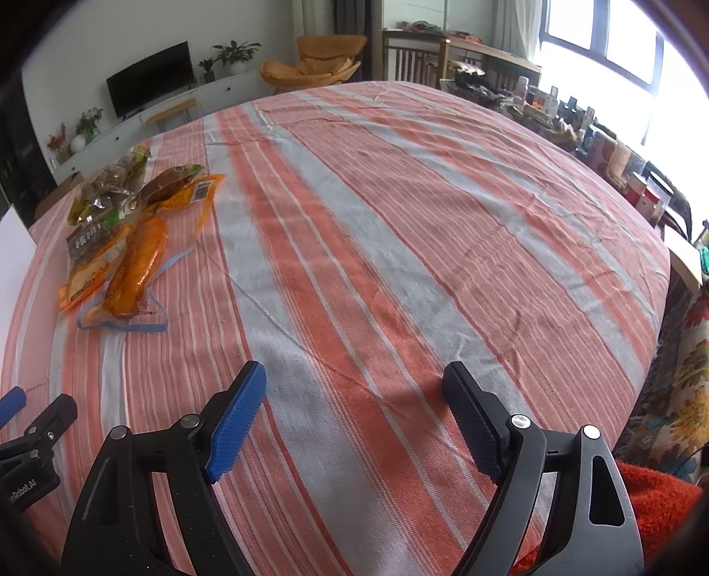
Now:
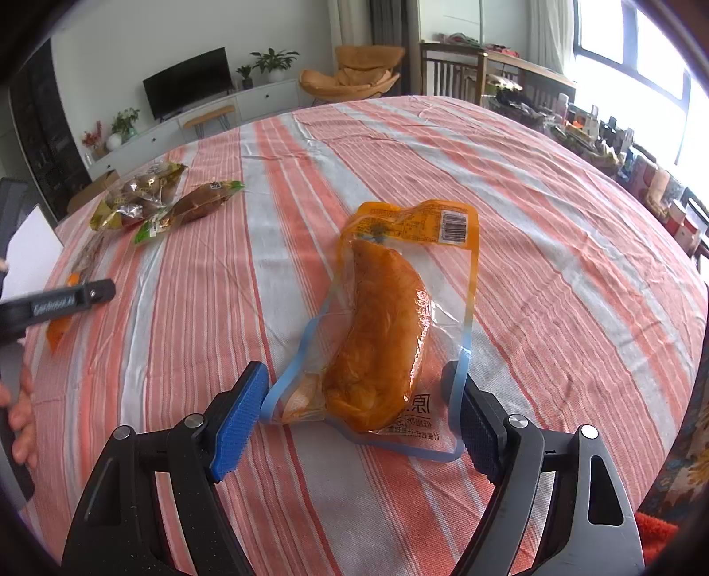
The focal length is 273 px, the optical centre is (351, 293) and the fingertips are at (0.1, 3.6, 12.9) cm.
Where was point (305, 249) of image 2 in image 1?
[265, 216]
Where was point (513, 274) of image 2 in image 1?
[456, 227]
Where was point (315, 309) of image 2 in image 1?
[276, 264]
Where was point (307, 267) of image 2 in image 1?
[268, 230]
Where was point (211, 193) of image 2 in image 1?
[175, 175]
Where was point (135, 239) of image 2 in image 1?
[106, 225]
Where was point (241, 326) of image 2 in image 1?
[210, 283]
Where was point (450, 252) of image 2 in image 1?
[396, 210]
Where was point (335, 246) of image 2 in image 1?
[292, 211]
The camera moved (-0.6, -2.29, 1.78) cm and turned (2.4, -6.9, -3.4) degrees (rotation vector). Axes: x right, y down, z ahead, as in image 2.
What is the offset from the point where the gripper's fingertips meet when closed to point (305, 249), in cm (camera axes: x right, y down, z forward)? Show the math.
Match in image 1: (265, 216)
Lens distortion: too large to triangulate
Depth by eye ≈ 18.5 cm
Right of the camera = (x − centre x) × depth / focal length = (305 − 351) × 18.5 / 273 = -3.1 cm
Down from the camera = (y − centre y) × depth / focal length = (249 − 293) × 18.5 / 273 = -3.0 cm
Offset = (right, down, depth) − fingertips = (-3.1, -3.0, 18.5) − (0.1, 3.6, 12.9) = (-3.2, -6.6, 5.6) cm
Would the fingertips close on that exact spot? no
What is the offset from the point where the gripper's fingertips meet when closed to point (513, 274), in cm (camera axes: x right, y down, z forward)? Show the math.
Match in image 1: (456, 227)
Lens distortion: too large to triangulate
Depth by eye ≈ 15.6 cm
Right of the camera ≈ 10.6 cm
Down from the camera ≈ -1.2 cm
Offset = (right, down, depth) − fingertips = (10.6, -1.2, 15.6) − (0.1, 3.6, 12.9) = (10.5, -4.8, 2.7) cm
Would the fingertips close on that exact spot? no
